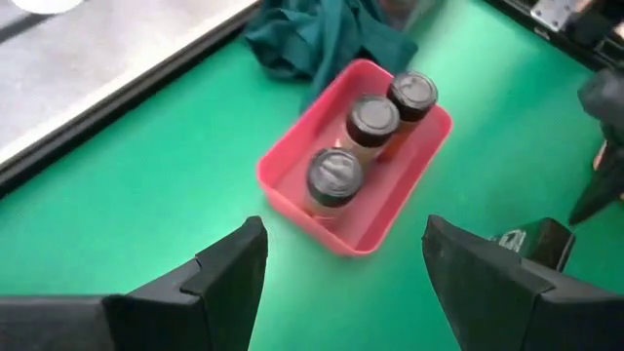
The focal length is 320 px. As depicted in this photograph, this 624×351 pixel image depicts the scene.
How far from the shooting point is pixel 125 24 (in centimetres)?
148.0

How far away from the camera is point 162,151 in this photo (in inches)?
13.53

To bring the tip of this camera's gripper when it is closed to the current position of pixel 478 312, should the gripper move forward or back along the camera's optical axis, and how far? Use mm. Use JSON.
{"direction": "back", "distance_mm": 34}

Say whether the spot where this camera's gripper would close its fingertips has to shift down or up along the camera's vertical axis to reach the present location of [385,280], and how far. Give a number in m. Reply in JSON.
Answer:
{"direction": "down", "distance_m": 0.085}

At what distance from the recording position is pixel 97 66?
53.93 inches

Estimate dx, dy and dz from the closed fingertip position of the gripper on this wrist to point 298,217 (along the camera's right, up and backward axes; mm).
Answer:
(-25, -18, -185)

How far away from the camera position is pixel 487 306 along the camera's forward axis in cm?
7.2

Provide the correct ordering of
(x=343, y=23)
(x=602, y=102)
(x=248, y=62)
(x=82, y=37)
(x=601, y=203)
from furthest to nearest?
(x=82, y=37) > (x=248, y=62) > (x=343, y=23) > (x=601, y=203) > (x=602, y=102)

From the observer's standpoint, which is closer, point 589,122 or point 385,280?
point 385,280

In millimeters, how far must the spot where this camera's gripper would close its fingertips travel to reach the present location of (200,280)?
57

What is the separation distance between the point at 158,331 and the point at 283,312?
0.273 meters

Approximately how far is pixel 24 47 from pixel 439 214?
1827 millimetres

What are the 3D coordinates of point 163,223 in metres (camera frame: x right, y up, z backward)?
(-0.152, -0.045, -0.314)

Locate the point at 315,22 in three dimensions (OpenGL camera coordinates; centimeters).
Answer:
(0.0, 17.6, -35.5)

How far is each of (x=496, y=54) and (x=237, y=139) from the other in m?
0.412

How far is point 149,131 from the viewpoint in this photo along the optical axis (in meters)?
0.351

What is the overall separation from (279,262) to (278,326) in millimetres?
58

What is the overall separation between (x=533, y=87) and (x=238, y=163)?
0.440 meters

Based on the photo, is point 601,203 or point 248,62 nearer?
point 601,203

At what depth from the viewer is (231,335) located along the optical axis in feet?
0.239

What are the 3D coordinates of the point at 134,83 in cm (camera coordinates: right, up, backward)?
(-20.6, 10.8, -35.6)

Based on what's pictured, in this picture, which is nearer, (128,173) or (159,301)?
(159,301)

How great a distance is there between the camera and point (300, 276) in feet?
1.026

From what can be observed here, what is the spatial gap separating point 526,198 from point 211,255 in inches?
16.58

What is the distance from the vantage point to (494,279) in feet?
0.227

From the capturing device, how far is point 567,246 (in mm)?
277

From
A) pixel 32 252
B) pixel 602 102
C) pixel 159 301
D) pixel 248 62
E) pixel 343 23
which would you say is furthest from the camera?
pixel 248 62
